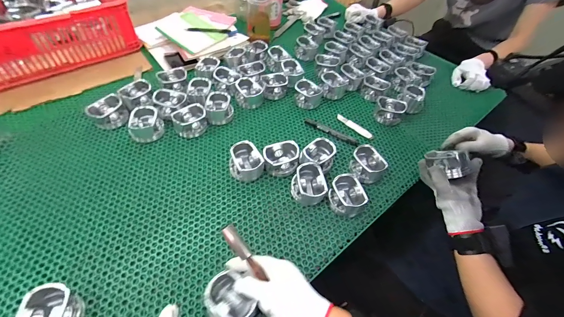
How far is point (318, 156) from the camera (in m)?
0.565
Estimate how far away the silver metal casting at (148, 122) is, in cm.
60.2
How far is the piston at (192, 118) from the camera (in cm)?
62.3
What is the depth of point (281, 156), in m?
0.547
